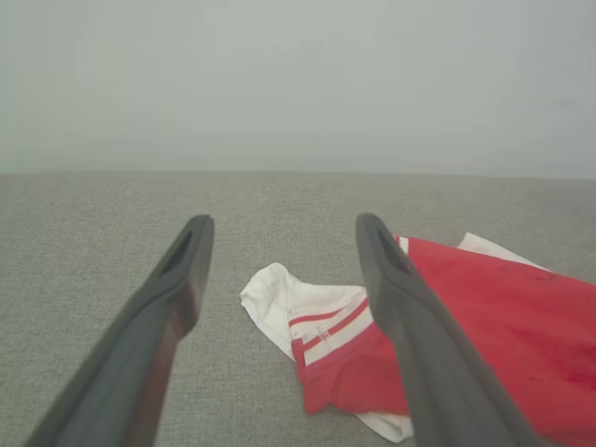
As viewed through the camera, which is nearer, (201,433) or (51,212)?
(201,433)

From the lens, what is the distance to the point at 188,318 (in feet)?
0.272

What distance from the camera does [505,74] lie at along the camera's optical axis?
561mm

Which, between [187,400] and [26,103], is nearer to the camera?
[187,400]

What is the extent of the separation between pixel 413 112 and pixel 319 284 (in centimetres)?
41.7

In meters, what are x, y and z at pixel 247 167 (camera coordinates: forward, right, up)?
(0.604, -0.085, 0.095)

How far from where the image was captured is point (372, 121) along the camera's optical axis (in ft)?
1.913

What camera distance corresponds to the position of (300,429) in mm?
200

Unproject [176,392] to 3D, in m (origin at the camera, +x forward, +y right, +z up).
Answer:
(0.210, -0.069, -0.096)

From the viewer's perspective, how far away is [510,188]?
1.475 feet

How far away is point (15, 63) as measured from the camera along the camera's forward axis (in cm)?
47.4

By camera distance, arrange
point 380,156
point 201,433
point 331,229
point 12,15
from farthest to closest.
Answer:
point 380,156 → point 12,15 → point 331,229 → point 201,433

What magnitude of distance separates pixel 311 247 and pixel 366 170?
354 millimetres

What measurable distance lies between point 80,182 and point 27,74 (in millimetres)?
228

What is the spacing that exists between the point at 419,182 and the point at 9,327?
41.9 cm

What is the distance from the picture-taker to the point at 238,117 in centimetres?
55.4

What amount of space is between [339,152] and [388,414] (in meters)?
0.464

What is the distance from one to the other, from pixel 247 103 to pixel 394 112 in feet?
0.782

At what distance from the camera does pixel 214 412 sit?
0.666 feet

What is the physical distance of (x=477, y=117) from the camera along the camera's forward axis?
0.600 metres

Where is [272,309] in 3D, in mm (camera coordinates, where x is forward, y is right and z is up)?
(258, -18, -60)

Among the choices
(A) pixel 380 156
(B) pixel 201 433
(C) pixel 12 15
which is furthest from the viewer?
(A) pixel 380 156

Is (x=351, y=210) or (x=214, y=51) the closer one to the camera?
(x=351, y=210)
